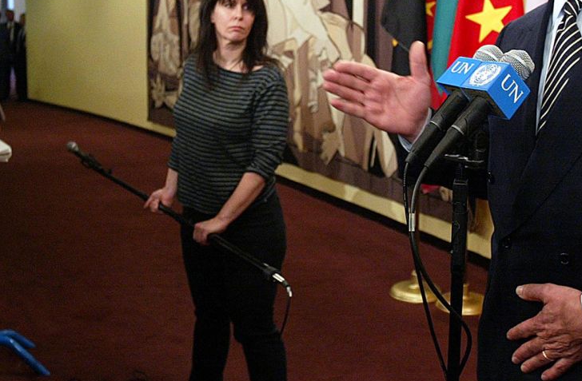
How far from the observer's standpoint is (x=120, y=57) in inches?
437

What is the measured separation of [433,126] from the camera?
1181 millimetres

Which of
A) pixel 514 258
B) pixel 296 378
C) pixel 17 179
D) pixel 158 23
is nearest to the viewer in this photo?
pixel 514 258

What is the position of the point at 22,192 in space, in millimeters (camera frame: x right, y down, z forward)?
(-2209, 20, 6826)

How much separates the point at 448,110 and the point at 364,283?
3.41m

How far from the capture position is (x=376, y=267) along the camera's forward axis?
4.85 meters

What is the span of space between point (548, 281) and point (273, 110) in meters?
1.25

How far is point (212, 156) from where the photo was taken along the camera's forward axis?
2.50 m

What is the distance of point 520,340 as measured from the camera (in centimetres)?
142

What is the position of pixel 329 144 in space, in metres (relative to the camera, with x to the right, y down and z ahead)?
(0.29, -0.35, 6.37)

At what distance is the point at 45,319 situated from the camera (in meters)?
3.89

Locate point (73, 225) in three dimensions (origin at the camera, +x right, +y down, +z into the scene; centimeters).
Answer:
(-149, 24, 573)

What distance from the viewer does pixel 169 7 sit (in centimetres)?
919

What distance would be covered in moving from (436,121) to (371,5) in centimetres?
466

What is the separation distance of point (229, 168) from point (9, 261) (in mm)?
2793

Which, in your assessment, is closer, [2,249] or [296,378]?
[296,378]

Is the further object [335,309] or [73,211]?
[73,211]

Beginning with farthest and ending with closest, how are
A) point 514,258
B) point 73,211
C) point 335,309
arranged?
point 73,211 > point 335,309 > point 514,258

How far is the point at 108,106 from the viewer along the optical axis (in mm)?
11748

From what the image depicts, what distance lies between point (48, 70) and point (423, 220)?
10.7m

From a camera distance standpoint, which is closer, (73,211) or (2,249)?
(2,249)

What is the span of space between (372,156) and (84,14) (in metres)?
7.90

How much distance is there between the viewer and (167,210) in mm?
2504
